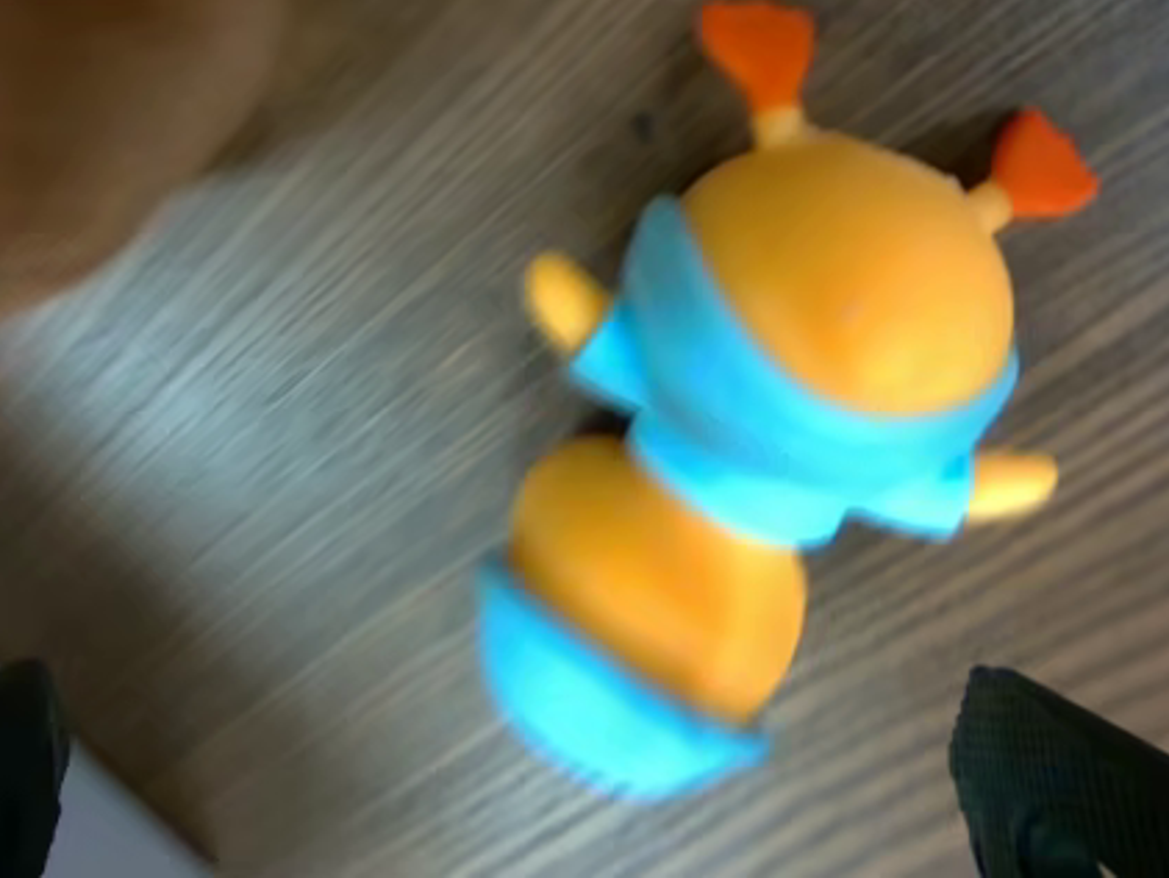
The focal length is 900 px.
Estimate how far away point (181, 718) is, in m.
0.21
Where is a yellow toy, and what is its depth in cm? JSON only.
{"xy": [792, 345], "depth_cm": 10.7}
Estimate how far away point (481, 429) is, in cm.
17.0
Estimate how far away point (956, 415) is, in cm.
10.9
